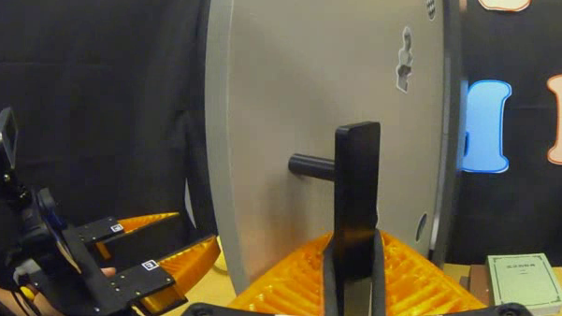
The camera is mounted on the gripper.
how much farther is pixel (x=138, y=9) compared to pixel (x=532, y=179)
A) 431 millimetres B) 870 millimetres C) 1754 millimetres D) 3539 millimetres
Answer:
A) 431 millimetres
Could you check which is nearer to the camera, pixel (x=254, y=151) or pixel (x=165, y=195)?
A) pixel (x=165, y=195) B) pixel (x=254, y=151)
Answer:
B) pixel (x=254, y=151)
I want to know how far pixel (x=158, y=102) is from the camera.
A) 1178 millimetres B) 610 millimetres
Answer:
A) 1178 millimetres
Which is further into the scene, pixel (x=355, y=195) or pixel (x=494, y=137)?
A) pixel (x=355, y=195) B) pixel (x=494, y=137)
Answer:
B) pixel (x=494, y=137)
